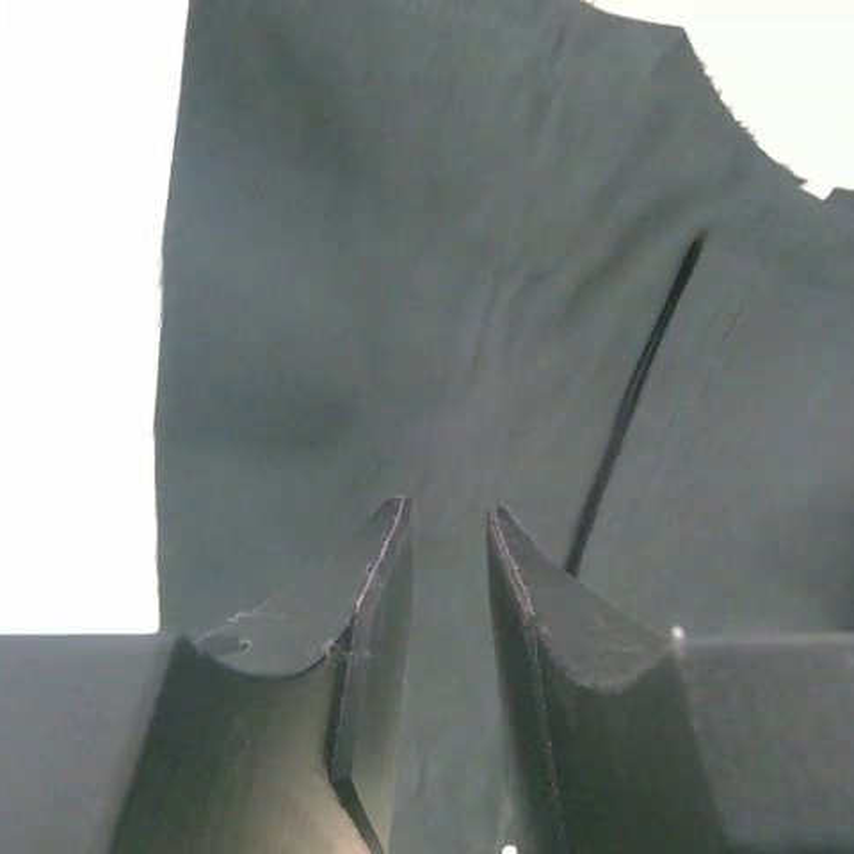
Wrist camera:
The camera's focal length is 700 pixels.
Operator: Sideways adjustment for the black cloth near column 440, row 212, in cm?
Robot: 0.2 cm to the left
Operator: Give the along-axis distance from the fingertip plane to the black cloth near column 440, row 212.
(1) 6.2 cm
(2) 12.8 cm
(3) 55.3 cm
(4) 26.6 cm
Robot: (1) 6.2 cm
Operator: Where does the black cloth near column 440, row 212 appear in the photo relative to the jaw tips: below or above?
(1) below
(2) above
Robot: (2) above
